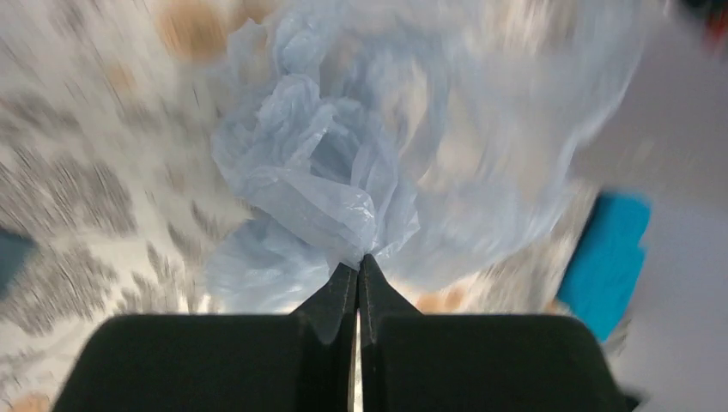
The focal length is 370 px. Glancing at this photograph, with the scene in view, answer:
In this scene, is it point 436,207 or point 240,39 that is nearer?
point 240,39

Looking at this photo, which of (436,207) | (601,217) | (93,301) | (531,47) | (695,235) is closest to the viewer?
(93,301)

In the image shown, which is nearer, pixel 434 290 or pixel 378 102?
pixel 378 102

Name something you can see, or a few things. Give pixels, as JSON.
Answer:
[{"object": "film", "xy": [327, 171]}]

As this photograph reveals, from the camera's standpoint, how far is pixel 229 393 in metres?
0.03

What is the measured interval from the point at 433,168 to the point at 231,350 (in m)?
0.34

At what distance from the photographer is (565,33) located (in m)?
0.42

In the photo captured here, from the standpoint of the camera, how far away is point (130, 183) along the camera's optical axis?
226 mm

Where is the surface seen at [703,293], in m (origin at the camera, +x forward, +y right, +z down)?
(0.637, 0.589, 0.147)

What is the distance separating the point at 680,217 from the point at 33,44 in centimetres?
87.5

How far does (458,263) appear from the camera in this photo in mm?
404

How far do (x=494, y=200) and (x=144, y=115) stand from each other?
34.8cm

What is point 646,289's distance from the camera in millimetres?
706

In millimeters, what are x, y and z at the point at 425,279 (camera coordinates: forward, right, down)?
(382, 62, 72)

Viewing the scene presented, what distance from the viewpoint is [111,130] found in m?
0.21

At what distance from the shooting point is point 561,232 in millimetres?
517

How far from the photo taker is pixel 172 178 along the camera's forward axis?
23.8cm

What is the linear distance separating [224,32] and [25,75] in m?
0.11
